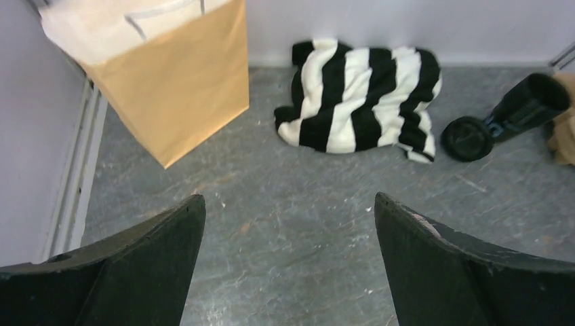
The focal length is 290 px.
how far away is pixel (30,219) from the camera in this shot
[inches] About 19 inches
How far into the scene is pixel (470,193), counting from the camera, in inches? About 23 inches
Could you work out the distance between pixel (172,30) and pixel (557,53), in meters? About 0.96 meters
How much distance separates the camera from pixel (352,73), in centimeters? About 61 centimeters
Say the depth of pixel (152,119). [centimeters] About 42 centimeters
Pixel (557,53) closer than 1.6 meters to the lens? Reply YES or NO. YES
